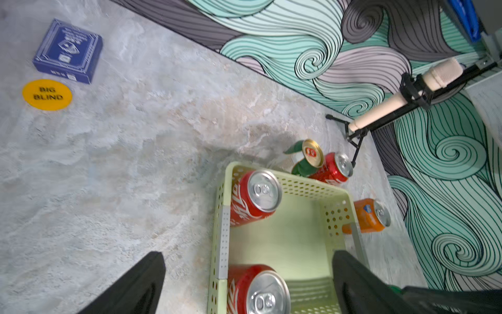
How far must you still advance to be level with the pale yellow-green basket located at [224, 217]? About 110 millimetres
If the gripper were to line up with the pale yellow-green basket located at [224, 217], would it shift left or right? Left
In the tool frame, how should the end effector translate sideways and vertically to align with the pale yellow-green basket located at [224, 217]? 30 millimetres left, 77 millimetres down
